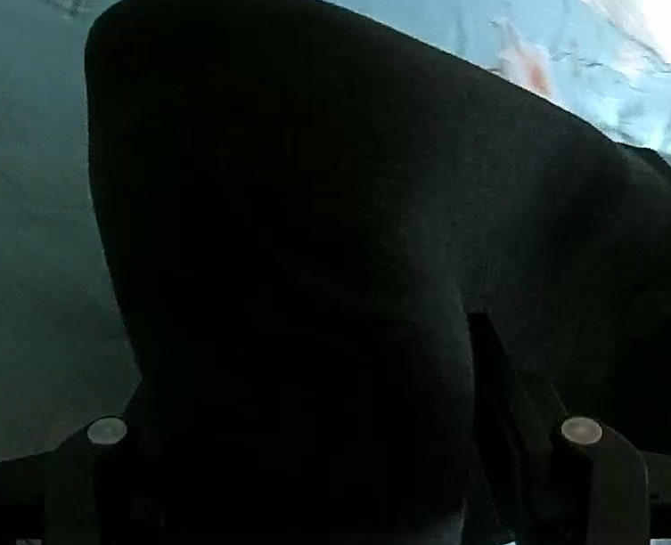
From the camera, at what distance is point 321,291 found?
8.9 centimetres

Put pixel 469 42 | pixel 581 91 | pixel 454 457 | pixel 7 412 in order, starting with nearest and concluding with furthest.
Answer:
1. pixel 454 457
2. pixel 7 412
3. pixel 469 42
4. pixel 581 91

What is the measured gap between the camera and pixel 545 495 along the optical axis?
0.244 feet

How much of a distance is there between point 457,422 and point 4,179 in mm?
161

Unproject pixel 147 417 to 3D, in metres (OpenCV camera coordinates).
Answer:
(-0.031, 0.025, 0.087)

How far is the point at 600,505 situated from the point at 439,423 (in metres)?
0.031

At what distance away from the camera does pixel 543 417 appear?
8.7 cm

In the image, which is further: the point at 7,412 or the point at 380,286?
the point at 7,412

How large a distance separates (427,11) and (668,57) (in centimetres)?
51.1

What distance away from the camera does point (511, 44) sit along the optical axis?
1.394 ft

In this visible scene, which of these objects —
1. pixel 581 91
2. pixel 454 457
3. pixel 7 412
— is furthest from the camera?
pixel 581 91

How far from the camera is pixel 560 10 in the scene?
491 mm

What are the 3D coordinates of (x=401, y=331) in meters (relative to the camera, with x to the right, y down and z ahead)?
(0.011, 0.010, 0.089)

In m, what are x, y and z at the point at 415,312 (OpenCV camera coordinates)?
(0.013, 0.007, 0.092)

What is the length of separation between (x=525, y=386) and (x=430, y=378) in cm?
2.1

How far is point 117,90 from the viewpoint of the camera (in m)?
0.093

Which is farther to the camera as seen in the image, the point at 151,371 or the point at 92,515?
the point at 151,371

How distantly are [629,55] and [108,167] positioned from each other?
677mm

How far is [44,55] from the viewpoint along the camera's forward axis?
0.187 metres

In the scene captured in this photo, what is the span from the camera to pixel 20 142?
0.171 metres

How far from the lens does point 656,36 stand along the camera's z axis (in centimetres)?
60.4

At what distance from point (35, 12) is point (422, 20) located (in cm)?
26.4

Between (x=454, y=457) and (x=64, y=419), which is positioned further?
(x=64, y=419)
